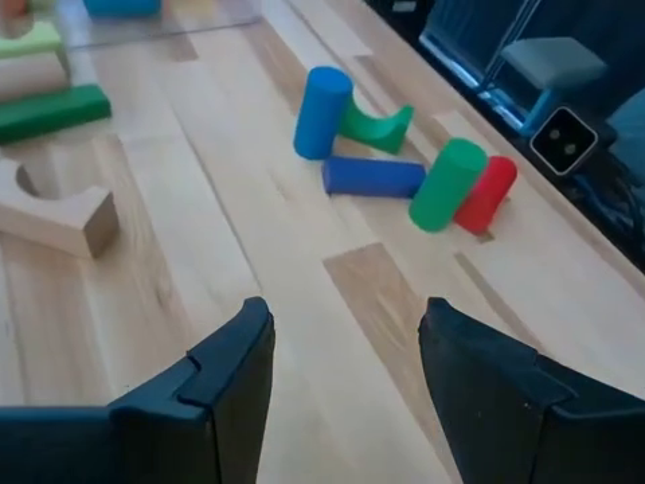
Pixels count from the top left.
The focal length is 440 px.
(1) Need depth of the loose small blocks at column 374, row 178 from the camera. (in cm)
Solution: Somewhere near 30.7 cm.
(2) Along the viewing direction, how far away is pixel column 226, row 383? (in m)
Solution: The camera is 0.063 m from pixel column 226, row 383.
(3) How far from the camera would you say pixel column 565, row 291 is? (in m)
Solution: Around 0.301 m.
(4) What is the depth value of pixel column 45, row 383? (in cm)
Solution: Around 19.0 cm.
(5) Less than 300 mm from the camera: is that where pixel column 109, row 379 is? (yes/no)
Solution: Yes
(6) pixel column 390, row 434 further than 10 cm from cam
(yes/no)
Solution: Yes
